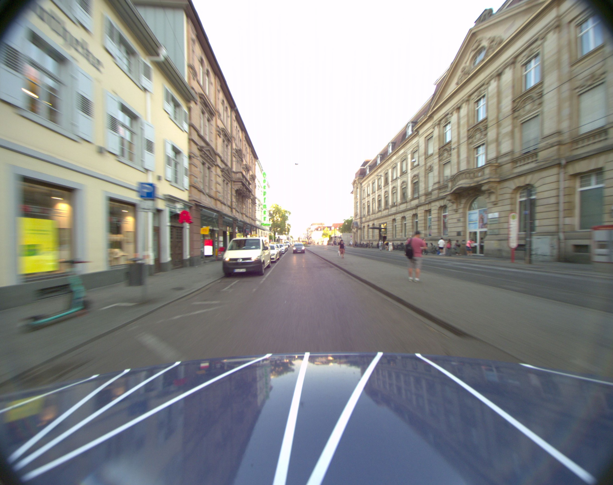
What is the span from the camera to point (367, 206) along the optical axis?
52389mm

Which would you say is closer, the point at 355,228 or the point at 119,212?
the point at 119,212

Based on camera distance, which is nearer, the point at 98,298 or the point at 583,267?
the point at 98,298

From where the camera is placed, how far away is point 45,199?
6.66 m

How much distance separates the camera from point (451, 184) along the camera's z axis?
2198 centimetres

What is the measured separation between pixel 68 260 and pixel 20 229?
129 cm

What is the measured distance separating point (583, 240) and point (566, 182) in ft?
12.5

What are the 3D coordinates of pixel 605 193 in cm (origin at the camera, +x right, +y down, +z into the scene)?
(1622, -279, 1174)

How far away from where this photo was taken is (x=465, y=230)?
21421mm

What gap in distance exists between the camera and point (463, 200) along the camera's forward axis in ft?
70.1

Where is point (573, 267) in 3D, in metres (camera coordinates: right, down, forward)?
(14.70, 1.24, 11.90)

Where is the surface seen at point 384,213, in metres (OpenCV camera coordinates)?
(15.09, -6.04, 42.09)

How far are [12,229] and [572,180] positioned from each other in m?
24.9

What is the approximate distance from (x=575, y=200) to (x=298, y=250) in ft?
81.7

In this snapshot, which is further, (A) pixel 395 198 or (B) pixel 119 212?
(A) pixel 395 198

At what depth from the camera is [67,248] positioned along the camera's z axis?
20.8 ft

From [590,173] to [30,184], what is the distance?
24466 mm

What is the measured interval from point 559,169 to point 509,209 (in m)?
3.72

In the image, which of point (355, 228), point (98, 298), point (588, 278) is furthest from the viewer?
point (355, 228)

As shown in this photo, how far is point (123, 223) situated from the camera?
8849 mm

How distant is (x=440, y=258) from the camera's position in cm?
1755

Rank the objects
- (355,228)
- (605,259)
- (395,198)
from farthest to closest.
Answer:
(355,228) → (395,198) → (605,259)

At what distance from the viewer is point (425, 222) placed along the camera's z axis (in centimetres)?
2825
